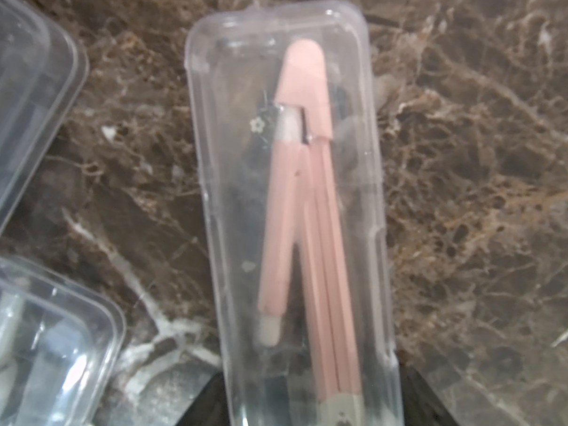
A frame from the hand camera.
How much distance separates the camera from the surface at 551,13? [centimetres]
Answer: roughly 8.2 cm
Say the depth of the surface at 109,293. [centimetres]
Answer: roughly 10.2 cm
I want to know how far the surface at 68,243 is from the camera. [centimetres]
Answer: roughly 10.1 cm
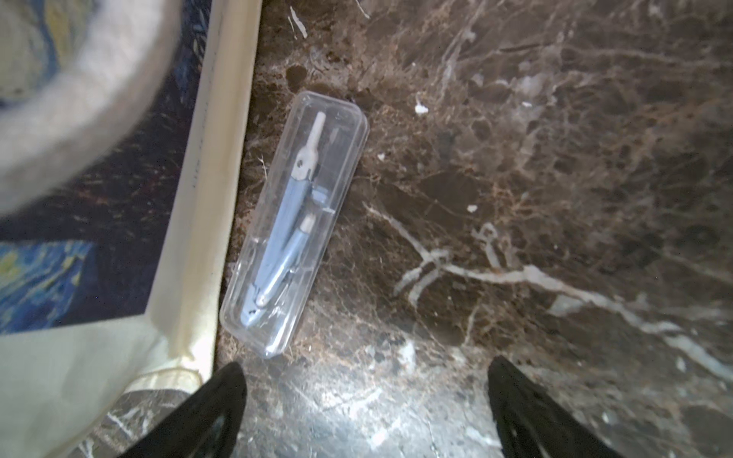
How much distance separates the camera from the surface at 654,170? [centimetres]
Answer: roughly 10.5 cm
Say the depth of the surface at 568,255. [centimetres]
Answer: roughly 11.2 cm
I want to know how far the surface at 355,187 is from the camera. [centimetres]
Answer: roughly 14.7 cm
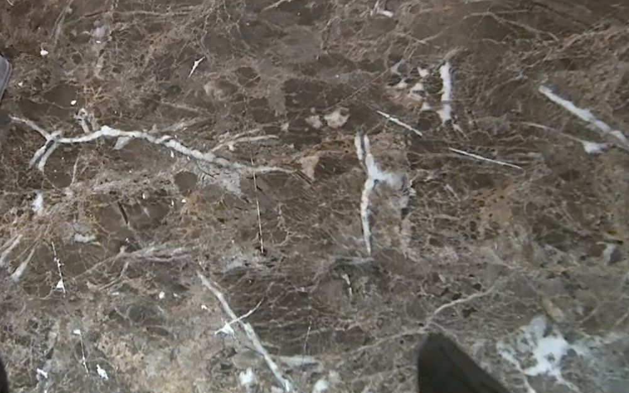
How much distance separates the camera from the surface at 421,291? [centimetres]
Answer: roughly 27.6 cm
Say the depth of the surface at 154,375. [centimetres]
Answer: roughly 26.1 cm
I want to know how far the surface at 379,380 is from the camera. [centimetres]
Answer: roughly 26.7 cm
